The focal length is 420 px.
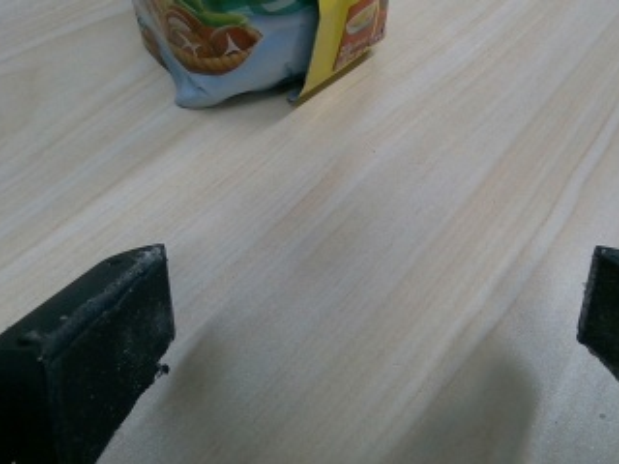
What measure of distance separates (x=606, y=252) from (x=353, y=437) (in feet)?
0.225

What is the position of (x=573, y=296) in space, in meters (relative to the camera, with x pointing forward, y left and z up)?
(0.113, -0.075, -0.018)

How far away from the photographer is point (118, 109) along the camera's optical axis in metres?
0.149

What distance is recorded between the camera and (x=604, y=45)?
167 mm

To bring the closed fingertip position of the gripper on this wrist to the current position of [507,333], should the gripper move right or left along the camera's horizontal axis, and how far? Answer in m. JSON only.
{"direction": "right", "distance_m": 0.035}

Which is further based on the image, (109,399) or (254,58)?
(254,58)

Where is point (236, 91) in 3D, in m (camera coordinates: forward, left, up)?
(0.135, 0.023, 0.044)

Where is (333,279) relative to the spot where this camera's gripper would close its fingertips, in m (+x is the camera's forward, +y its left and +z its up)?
(0.005, 0.011, -0.006)

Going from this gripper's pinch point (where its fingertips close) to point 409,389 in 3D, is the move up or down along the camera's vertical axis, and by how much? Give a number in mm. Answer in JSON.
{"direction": "down", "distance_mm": 32}

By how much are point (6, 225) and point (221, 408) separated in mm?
83

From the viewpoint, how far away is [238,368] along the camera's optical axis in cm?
10.6

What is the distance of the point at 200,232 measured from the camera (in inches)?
4.91

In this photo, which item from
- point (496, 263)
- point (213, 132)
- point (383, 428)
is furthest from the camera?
point (213, 132)

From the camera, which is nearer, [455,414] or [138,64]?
[455,414]

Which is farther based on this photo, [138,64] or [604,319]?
[138,64]

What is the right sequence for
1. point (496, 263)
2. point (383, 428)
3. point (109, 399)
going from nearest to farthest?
1. point (109, 399)
2. point (383, 428)
3. point (496, 263)

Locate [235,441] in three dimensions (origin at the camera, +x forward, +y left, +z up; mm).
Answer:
(98, 17, -48)

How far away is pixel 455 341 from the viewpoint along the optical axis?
0.354 feet

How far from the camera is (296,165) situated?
5.38 inches

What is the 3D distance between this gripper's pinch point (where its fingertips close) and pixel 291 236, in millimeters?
26

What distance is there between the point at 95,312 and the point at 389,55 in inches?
5.64

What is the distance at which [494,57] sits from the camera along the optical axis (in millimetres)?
163

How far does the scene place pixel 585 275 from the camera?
117 millimetres

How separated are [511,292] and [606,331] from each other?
35 millimetres

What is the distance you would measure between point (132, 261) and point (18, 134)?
3.88 inches

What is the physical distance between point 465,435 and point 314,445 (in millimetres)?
36

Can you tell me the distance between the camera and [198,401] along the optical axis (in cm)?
10.2
